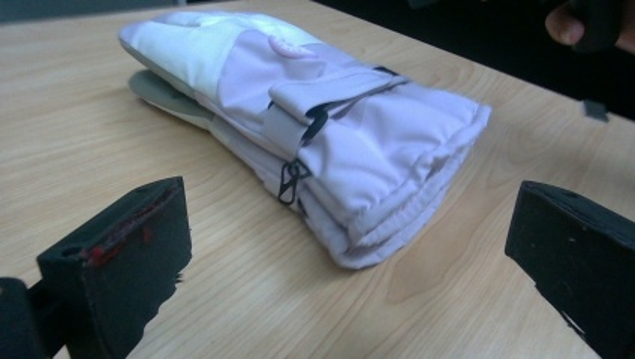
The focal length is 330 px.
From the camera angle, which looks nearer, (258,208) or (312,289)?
(312,289)

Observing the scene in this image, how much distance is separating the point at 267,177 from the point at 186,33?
11.2 centimetres

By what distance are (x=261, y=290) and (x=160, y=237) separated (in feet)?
0.304

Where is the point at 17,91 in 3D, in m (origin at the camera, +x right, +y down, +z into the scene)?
(-0.237, -0.070, 0.255)

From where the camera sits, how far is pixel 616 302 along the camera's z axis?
0.063 meters

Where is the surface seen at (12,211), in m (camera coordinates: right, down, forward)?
(-0.161, 0.017, 0.171)

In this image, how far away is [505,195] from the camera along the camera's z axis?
23.0 cm

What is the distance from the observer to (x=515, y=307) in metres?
0.163

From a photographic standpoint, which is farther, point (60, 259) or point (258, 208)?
point (258, 208)

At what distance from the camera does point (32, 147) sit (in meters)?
0.209

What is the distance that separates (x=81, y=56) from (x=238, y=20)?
0.198 metres

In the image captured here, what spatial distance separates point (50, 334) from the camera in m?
0.052

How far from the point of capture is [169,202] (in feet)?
0.243

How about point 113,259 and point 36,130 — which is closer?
point 113,259

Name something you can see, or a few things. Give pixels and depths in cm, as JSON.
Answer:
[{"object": "gloves", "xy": [337, 112], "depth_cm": 16.6}]

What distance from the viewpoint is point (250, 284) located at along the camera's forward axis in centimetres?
15.6

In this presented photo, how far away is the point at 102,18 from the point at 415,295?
1.537 ft

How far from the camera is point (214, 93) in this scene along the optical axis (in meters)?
0.192
